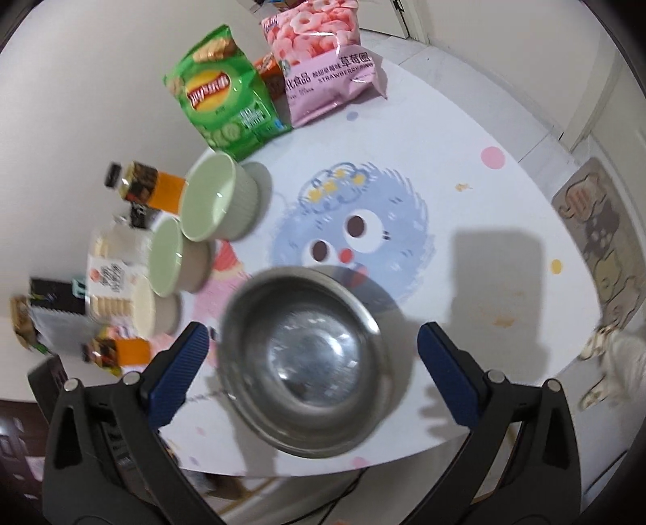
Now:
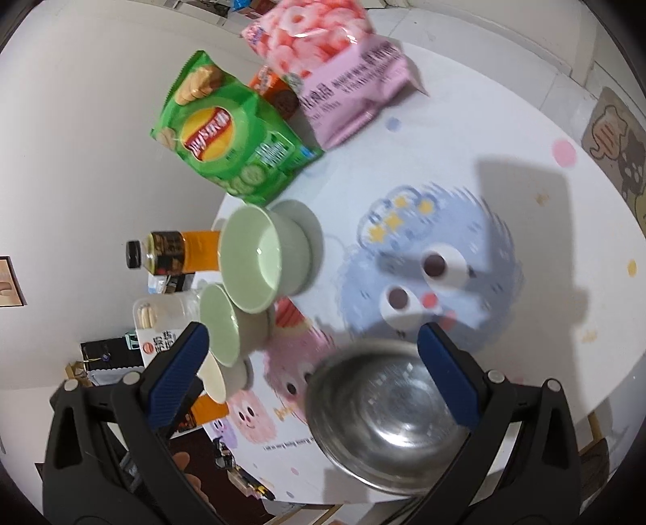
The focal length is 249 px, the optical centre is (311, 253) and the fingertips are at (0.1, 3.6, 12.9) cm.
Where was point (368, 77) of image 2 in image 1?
[340, 74]
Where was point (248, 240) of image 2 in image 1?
[211, 185]
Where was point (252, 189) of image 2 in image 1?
[227, 143]
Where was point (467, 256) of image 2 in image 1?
[385, 222]
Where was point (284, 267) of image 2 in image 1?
[232, 202]
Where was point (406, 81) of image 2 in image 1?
[370, 84]
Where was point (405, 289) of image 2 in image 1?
[327, 243]
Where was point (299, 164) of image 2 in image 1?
[270, 134]
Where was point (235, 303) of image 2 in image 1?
[183, 232]
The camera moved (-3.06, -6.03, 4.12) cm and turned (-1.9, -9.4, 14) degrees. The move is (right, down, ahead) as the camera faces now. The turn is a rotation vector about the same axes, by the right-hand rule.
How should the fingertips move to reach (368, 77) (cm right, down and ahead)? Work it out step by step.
Match in image 1: (340, 74)
Lens distortion: too large to triangulate
Depth by eye ≈ 16.4 cm
Right of the camera ≈ 4.7 cm
Down from the camera ≈ -14.5 cm
From the fingertips = (right, down, depth) − fingertips = (4.7, -14.5, 16.4) − (0.1, 3.6, 12.9) = (4.6, -18.1, 3.5) cm
Between the fingers? no
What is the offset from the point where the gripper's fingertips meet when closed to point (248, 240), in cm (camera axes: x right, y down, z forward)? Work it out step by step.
Match in image 1: (211, 185)
Lens distortion: too large to triangulate
Depth by eye ≈ 31.5 cm
Right of the camera = (x − centre x) × depth / focal length = (248 − 311) × 31.5 / 249 = -8.0 cm
Down from the camera = (y − centre y) × depth / focal length = (240 − 253) × 31.5 / 249 = -1.6 cm
From the fingertips = (right, down, depth) − fingertips = (-8.0, -1.6, 31.5) − (0.1, 3.6, 12.9) = (-8.1, -5.2, 18.6) cm
Between the fingers? no
